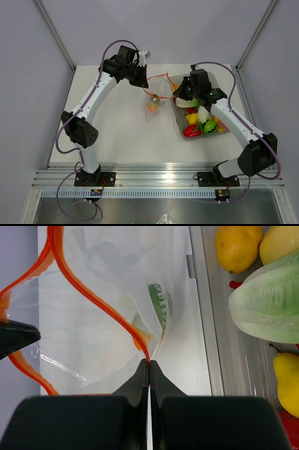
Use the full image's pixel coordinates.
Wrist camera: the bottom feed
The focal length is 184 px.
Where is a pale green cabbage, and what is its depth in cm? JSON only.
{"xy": [268, 307], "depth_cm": 19.4}
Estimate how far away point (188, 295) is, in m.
0.358
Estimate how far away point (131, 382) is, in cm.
9.6
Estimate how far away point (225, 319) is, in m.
0.321
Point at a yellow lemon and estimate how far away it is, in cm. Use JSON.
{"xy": [238, 244], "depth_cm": 24.9}
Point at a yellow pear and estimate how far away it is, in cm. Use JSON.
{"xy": [287, 380], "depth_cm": 23.7}
